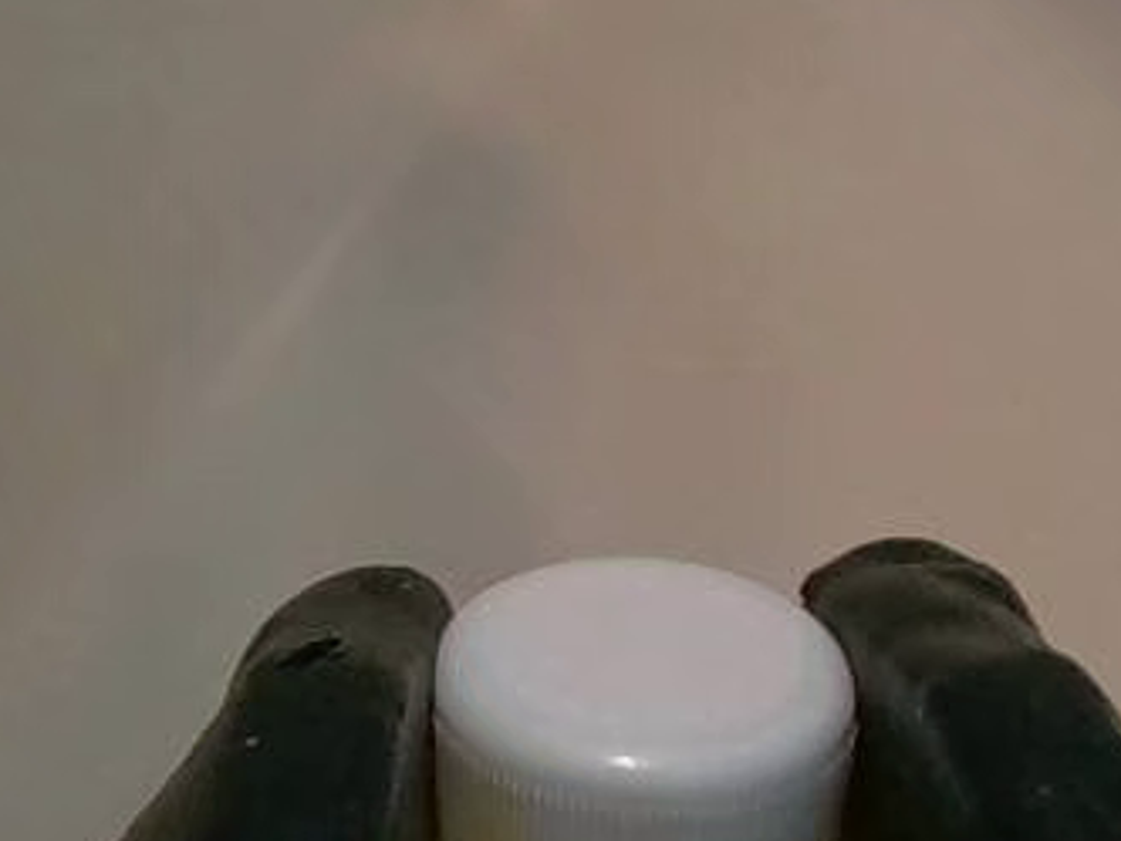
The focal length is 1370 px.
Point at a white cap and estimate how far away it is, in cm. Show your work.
Location: (639, 717)
Opposite edges: (440, 781), (842, 781)
Span in pixels = 842 - 440 = 402 px
True span ~ 2.3 cm
Depth = focal length * true span / span in pixels = 1370 * 2.3 / 402 = 7.8 cm
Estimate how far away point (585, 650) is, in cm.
8.3
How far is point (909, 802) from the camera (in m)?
0.07
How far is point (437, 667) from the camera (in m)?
0.08
